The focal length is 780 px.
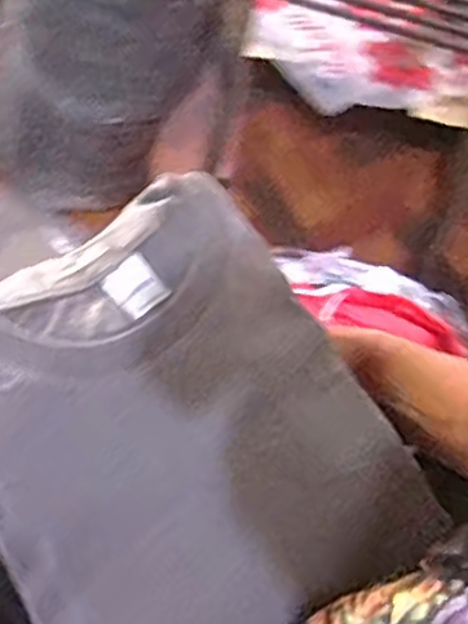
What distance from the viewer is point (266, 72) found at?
1.367 metres

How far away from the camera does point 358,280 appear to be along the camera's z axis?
120.8 centimetres

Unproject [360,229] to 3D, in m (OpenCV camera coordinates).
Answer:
(0.245, -0.164, 1.530)

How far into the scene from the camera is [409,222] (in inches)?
58.68

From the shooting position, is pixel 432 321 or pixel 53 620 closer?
pixel 53 620

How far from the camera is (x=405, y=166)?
1.426 metres

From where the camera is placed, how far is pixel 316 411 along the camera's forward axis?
1.588 ft

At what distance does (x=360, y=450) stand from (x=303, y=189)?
107.9 cm

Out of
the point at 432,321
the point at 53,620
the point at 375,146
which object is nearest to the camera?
the point at 53,620

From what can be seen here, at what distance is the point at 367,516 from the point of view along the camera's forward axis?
0.486m

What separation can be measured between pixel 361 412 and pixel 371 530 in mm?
69

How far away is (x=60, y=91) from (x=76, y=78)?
0.131ft

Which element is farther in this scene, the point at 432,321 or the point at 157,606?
the point at 432,321

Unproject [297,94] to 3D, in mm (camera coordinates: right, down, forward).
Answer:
(114, -389, 1374)

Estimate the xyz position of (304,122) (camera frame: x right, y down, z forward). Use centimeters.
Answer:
(13.0, -35.2, 142.2)

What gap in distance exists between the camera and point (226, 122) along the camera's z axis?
1460 mm

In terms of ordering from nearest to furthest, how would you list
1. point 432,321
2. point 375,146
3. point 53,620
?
point 53,620, point 432,321, point 375,146

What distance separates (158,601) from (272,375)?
0.136 m

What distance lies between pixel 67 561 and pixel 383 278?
2.877 feet

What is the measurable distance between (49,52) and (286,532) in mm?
793

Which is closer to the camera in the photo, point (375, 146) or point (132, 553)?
point (132, 553)

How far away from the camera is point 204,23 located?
1021 mm

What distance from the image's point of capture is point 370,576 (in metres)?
0.478
